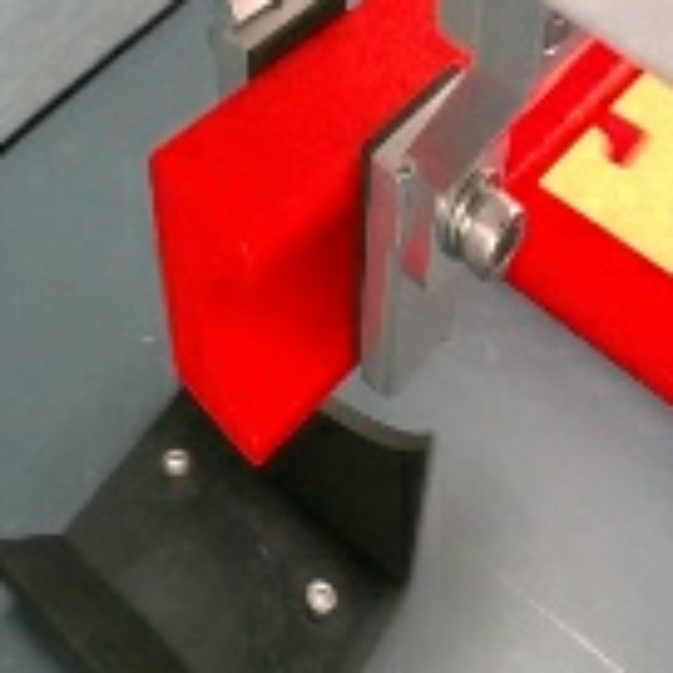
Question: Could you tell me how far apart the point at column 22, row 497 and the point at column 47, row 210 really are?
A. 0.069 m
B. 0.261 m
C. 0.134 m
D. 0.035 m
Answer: C. 0.134 m

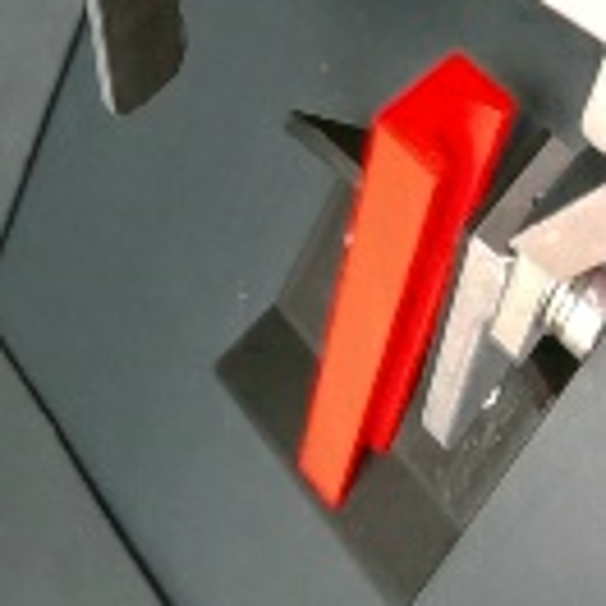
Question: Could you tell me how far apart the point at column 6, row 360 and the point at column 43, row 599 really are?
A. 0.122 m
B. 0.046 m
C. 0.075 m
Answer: A. 0.122 m

